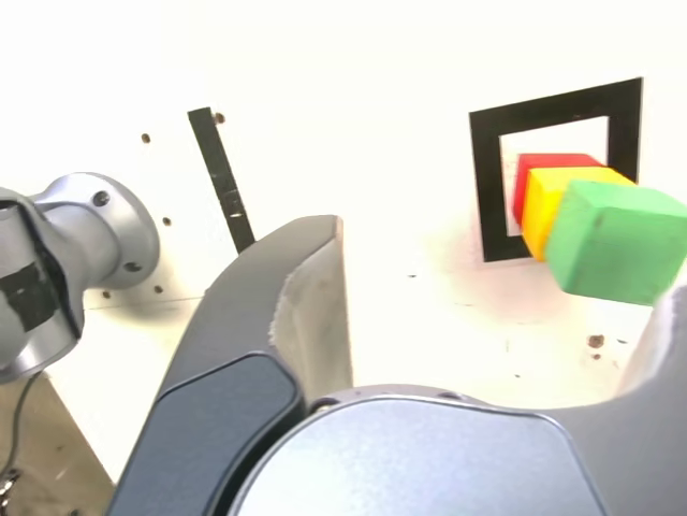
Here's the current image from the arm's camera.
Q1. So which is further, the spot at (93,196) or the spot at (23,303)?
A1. the spot at (93,196)

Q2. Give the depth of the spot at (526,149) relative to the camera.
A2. approximately 10.6 in

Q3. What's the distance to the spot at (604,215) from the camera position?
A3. approximately 5.7 in

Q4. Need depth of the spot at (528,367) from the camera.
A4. approximately 13.2 in

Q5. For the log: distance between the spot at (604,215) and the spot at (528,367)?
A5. approximately 8.9 in

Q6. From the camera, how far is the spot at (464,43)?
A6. approximately 9.8 in

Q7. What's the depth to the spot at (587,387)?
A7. approximately 13.1 in

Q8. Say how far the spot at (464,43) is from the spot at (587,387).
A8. approximately 10.9 in

